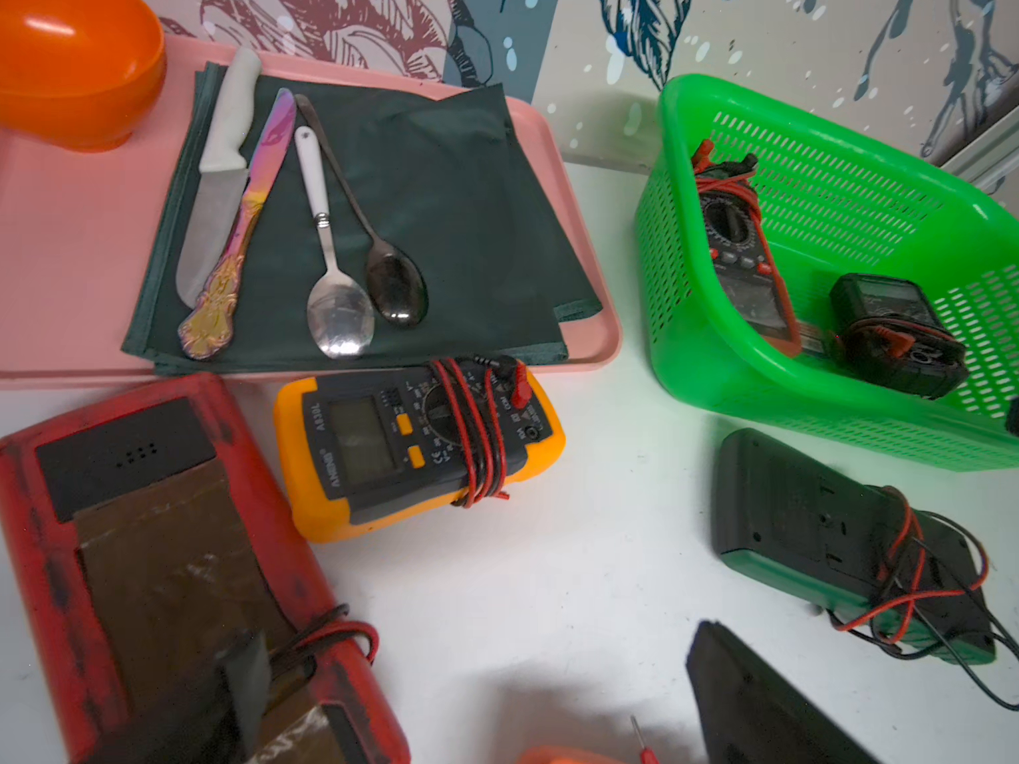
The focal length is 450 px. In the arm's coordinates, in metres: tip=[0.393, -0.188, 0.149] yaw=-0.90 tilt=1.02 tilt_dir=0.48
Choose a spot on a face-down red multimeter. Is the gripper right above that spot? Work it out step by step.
Face-down red multimeter: pixel (161, 553)
Spot straight below the gripper: (397, 657)
Error right in the picture ≈ -0.096 m
Error up in the picture ≈ 0.032 m
Picture right, in the arm's axes = (cos(yaw), sin(yaw)) = (cos(-0.90), sin(-0.90)) = (0.622, -0.783)
Picture up, in the arm's axes = (-sin(yaw), cos(yaw)) = (0.783, 0.622)
Move = error right * picture right + error up * picture up = -0.096 * (0.622, -0.783) + 0.032 * (0.783, 0.622) = (-0.035, 0.095) m
Goal = tip + move = (0.393, -0.188) + (-0.035, 0.095) = (0.358, -0.093) m
Distance to move = sqrt((-0.035)^2 + 0.095^2) = 0.101 m
Lined up (within 0.02 m)? 0.101 >= 0.02, so no
